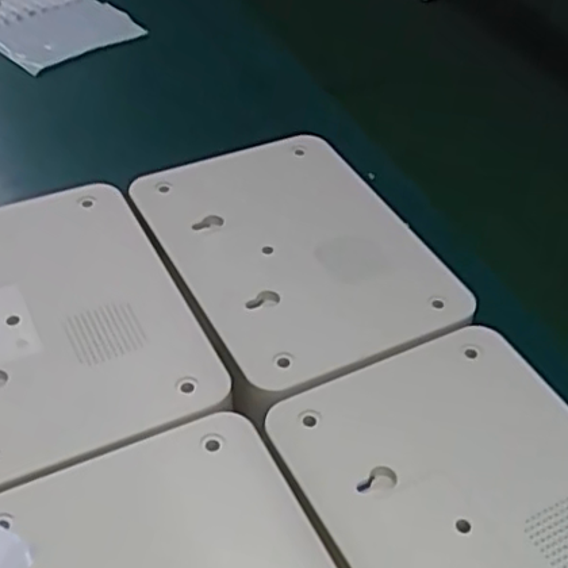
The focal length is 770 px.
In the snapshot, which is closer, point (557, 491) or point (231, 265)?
point (557, 491)

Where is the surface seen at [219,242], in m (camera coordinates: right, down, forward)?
(-0.027, -0.017, 0.329)

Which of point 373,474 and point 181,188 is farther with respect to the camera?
point 181,188

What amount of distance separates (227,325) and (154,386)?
0.038 meters

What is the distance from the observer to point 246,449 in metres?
0.256

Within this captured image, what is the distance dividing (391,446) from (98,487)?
0.098 meters

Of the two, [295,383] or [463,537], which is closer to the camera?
[463,537]

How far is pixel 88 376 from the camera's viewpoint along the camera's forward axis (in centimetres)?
27.6

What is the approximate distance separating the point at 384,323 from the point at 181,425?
8.9cm

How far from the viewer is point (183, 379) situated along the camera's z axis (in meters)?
0.275

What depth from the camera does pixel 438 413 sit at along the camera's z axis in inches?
10.47

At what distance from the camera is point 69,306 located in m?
0.299

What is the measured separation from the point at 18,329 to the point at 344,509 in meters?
0.141

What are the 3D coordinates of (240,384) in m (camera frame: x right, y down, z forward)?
(-0.016, 0.037, 0.276)

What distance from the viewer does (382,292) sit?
312 millimetres

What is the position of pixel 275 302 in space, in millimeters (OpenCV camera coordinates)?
(-3, 8, 307)

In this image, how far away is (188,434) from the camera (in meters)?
0.260

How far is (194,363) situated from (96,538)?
7.4cm

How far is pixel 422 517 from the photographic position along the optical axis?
0.240m

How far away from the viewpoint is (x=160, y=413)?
26.6cm

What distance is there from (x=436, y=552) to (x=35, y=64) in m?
0.412

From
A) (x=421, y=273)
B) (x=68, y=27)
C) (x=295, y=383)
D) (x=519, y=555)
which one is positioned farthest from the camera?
(x=68, y=27)

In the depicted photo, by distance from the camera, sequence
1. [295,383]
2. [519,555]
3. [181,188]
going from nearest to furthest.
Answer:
[519,555]
[295,383]
[181,188]
